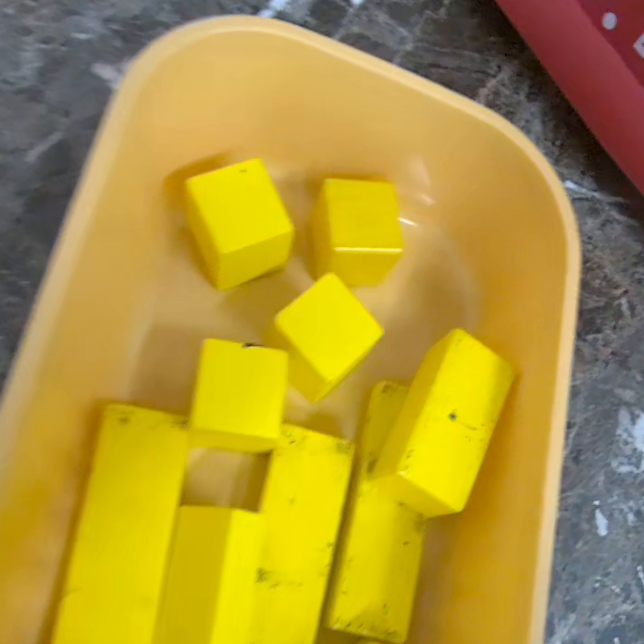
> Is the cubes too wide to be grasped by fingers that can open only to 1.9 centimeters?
yes
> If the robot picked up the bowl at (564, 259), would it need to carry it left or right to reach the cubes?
left
